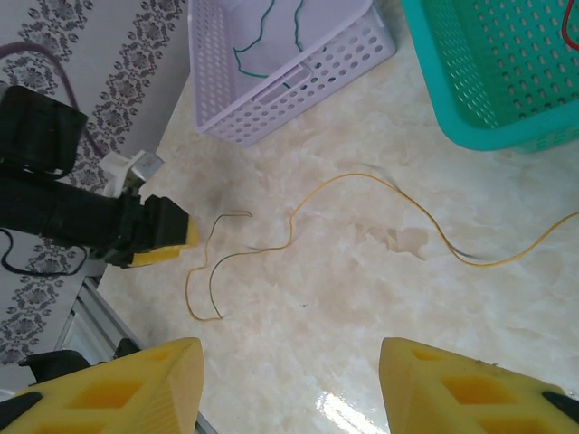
To get the pink plastic basket at (345,36) over to the teal basket at (499,67), would it have to go right or left in the image?
A) right
B) left
Answer: A) right
In which vertical direction within the image would the gripper move toward the pink plastic basket at (345,36)?
A) down
B) up
Answer: B) up
